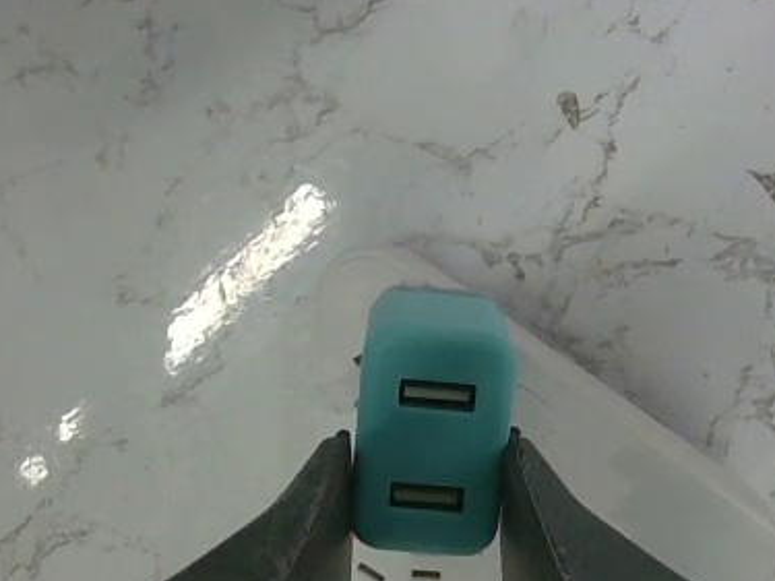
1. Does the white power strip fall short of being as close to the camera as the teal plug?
yes
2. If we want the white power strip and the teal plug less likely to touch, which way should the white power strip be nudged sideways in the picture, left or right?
right
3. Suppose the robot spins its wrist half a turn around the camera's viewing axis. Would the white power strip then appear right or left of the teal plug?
left
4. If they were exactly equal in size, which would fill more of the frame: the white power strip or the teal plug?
the teal plug
